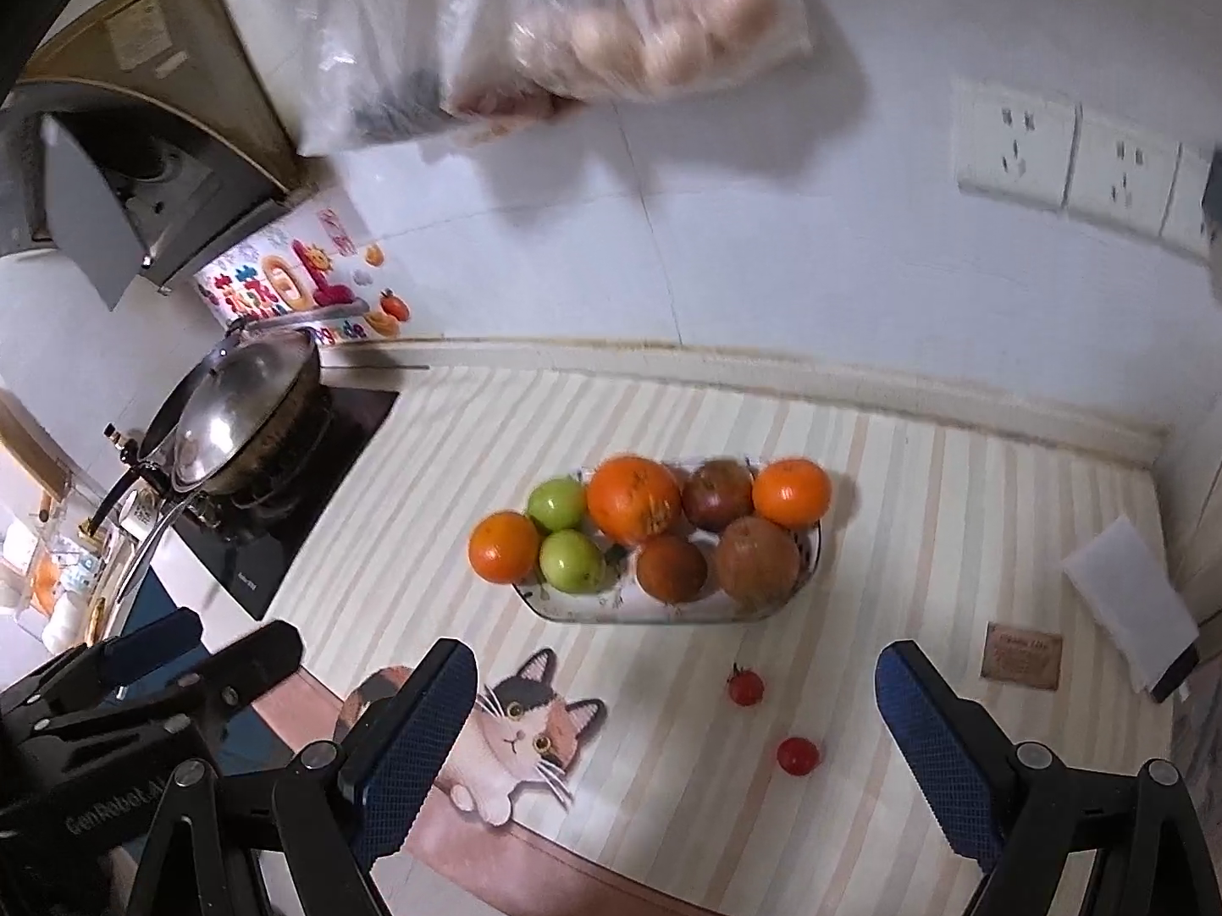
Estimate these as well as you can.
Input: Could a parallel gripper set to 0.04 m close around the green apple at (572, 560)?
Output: nope
